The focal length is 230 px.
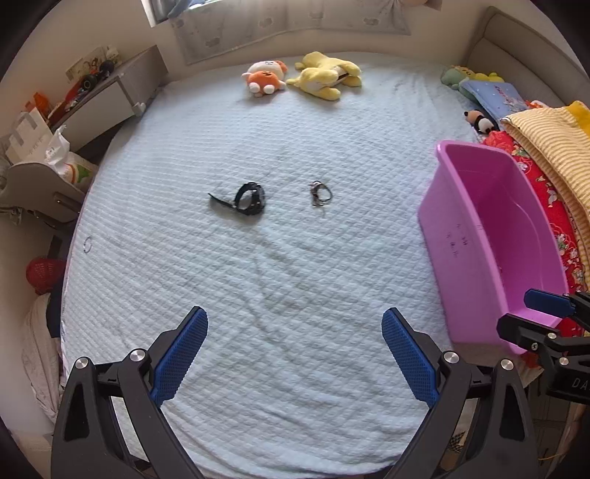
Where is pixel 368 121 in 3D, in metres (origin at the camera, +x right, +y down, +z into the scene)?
(0.215, -0.371, 0.571)

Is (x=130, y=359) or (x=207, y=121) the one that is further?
(x=207, y=121)

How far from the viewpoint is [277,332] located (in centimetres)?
36.7

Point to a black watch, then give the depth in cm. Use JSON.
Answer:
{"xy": [248, 197], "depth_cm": 48.1}

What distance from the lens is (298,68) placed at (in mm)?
710

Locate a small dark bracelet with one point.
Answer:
[319,192]

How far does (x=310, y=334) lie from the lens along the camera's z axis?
1.197 feet

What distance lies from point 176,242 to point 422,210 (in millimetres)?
529

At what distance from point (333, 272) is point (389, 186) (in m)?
0.241

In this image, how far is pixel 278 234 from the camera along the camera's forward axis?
44.1cm

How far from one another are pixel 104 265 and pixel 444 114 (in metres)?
1.202

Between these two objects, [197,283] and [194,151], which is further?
[194,151]

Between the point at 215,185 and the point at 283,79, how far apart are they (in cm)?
51.3

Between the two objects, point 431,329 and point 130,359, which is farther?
point 431,329

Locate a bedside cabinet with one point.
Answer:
[107, 99]

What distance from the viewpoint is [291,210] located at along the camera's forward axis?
461 millimetres

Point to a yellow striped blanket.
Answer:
[554,144]

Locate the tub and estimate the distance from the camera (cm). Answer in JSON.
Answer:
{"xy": [457, 258], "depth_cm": 29.9}

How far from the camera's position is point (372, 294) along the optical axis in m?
0.385

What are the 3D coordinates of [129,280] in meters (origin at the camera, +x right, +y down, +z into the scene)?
(-0.387, 0.080, 0.420)

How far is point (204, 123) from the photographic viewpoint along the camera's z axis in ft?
2.004

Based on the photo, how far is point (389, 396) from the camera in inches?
12.08
